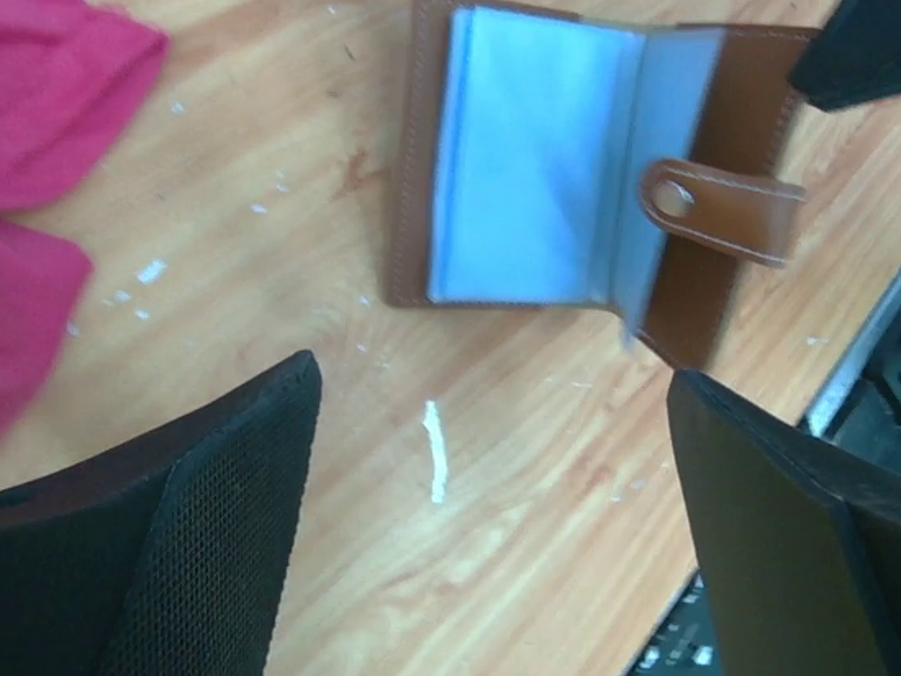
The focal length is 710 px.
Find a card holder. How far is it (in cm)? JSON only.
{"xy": [590, 193], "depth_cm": 23.1}
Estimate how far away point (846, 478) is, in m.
0.087
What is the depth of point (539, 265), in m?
0.236
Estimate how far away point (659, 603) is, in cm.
27.1
